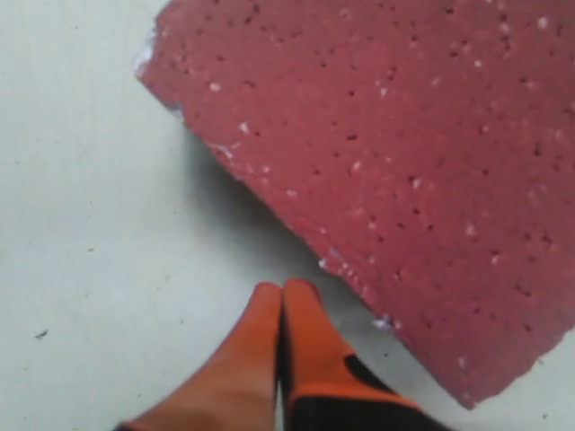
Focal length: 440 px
left/right + up/down from the gripper axis to the speckled brick at (402, 130)
A rough figure will do.

right 1 inch; up 2 inches

